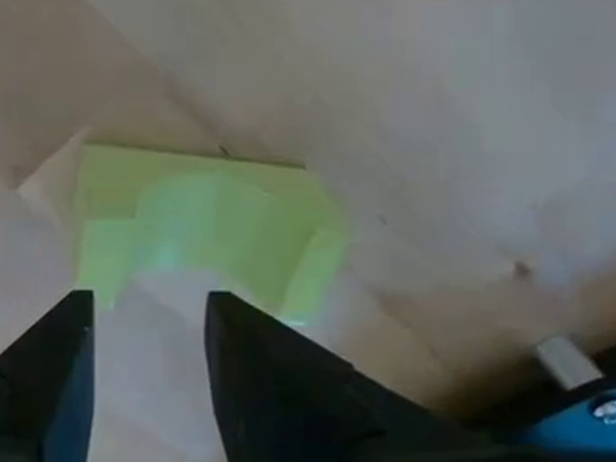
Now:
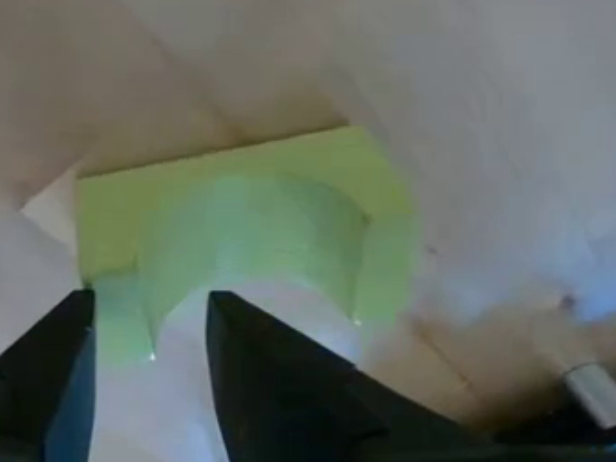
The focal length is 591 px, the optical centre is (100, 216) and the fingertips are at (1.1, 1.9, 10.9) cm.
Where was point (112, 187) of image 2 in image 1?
[107, 159]
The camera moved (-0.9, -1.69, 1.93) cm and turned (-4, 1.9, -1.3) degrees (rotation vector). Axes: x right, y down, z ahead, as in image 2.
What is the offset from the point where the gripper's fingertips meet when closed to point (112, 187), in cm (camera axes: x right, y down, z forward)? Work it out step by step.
Match in image 1: (107, 159)
Lens distortion: small
Without the rotation = (107, 159) rotated by (4, -1.9, 1.3) degrees = (89, 117)
Shift in y = 117 - 187 = -70 px
Pixels from centre = 117 - 216 = -99 px
Depth = (focal length * move down - pixels from centre * move ahead) / shift = (591 * (-1.69) - (-99) * 1.93) / (-70) = (-998.79 - (-191.07)) / (-70) = -807.72 / (-70) = 11.5 cm
Right of the camera = (x - centre x) * depth / focal length = (112 - 100) * 11.5 / 591 = 0.2 cm
Down from the camera = (y - centre y) * depth / focal length = (187 - 216) * 11.5 / 591 = -0.6 cm
Offset = (right, down, depth) - fingertips = (0.2, -0.6, 11.5) - (1.1, 1.9, 10.9) = (-0.9, -2.5, 0.6) cm
Between the fingers? no
